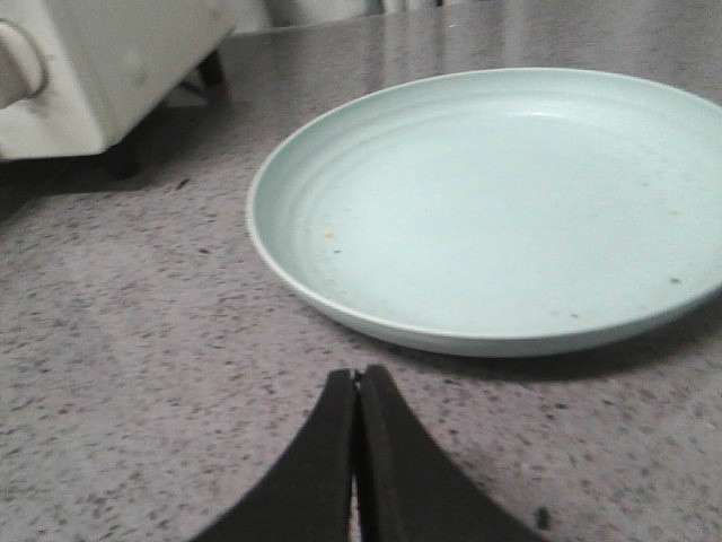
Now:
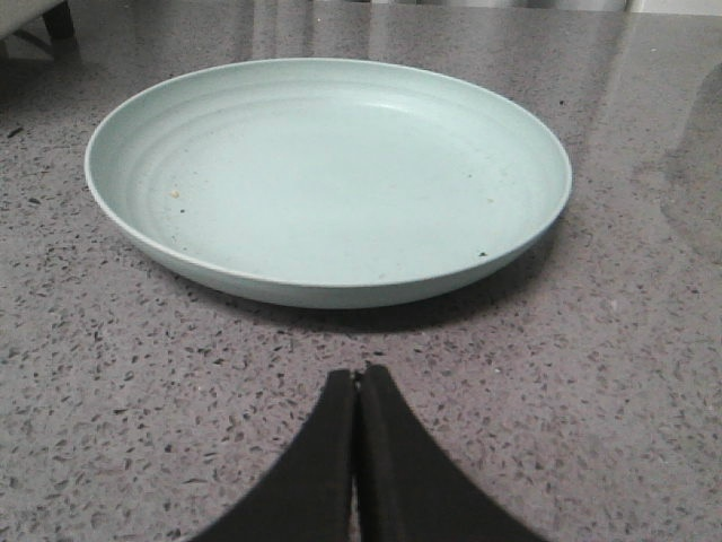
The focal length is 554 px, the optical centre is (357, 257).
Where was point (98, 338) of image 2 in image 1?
[271, 391]
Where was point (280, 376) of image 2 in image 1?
[453, 433]
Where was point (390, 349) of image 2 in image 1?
[575, 400]
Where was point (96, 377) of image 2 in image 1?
[272, 433]
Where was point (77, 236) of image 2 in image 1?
[243, 284]
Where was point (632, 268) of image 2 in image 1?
out of view
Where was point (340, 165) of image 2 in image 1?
[491, 186]
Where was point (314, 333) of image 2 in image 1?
[484, 382]
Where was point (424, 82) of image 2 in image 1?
[580, 83]
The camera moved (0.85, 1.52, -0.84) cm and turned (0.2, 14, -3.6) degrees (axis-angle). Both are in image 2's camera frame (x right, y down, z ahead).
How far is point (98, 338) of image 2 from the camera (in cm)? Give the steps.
Match in image 1: (271, 391)
Lens distortion: small
With the camera's turn undone = (271, 391) rotated by (-0.2, -14, 3.6) degrees = (115, 393)
Parallax in y = 393 - 338 = 55 px
Pixels from centre = 393 - 257 = 136 px
Depth = (focal length × move down - pixels from centre × move ahead) / parallax = (554 × 1.52 - 136 × (-0.84)) / 55 = (842.08 - (-114.24)) / 55 = 956.32 / 55 = 17.4 cm
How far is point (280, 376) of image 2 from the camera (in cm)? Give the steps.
Match in image 1: (453, 433)
Lens distortion: small
With the camera's turn undone = (453, 433) rotated by (-0.2, -14, 3.6) degrees = (306, 435)
Parallax in y = 435 - 376 = 59 px
Pixels from centre = 435 - 257 = 178 px
Depth = (focal length × move down - pixels from centre × move ahead) / parallax = (554 × 1.52 - 178 × (-0.84)) / 59 = (842.08 - (-149.52)) / 59 = 991.6 / 59 = 16.8 cm
